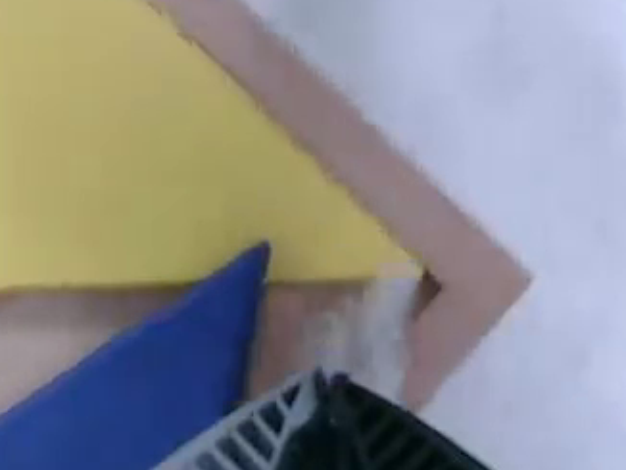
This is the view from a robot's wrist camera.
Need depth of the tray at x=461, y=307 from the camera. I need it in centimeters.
13.8 centimeters
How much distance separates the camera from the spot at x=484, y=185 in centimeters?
14.3 centimeters
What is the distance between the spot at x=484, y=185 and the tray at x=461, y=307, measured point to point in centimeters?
2.1 centimeters
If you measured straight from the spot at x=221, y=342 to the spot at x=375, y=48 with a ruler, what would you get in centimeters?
5.5 centimeters
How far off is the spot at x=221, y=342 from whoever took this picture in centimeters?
13.8 centimeters
